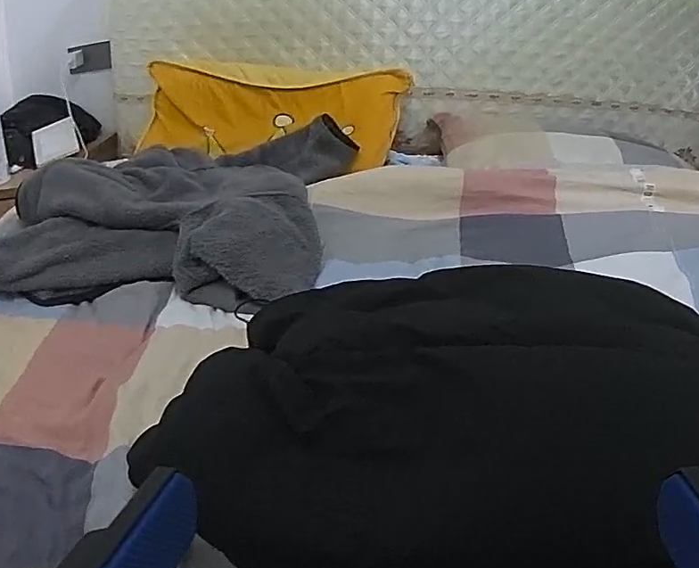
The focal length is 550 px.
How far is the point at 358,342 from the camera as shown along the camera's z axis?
0.393m

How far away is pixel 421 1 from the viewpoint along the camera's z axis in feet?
4.011

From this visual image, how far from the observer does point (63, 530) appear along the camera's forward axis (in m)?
0.411

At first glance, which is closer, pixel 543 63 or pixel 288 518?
pixel 288 518

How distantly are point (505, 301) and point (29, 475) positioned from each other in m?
0.487

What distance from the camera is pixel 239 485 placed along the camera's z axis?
12.07 inches

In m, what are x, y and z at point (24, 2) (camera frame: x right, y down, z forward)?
(-1.050, -0.881, 1.336)

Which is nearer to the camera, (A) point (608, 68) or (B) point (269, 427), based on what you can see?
(B) point (269, 427)

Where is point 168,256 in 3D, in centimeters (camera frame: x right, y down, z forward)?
(-26.8, -4.2, 78.1)

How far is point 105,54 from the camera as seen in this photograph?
142.0cm

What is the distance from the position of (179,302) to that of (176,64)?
2.540 feet

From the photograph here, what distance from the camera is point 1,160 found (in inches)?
47.09

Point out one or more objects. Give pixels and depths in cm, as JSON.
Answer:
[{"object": "black garment", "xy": [486, 448], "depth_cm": 30.6}, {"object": "padded cream headboard", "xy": [432, 29], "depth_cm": 125.0}, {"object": "bed", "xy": [13, 386], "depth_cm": 58.7}, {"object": "yellow pillow", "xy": [254, 105], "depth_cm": 123.2}, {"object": "crumpled grey fleece garment", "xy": [147, 226], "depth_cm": 81.6}]

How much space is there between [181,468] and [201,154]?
0.882 m

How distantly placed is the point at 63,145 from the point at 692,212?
1.538 metres

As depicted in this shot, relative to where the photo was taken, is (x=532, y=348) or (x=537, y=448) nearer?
(x=537, y=448)

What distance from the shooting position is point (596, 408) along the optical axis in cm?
31.6

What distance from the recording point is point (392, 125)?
1.224 metres
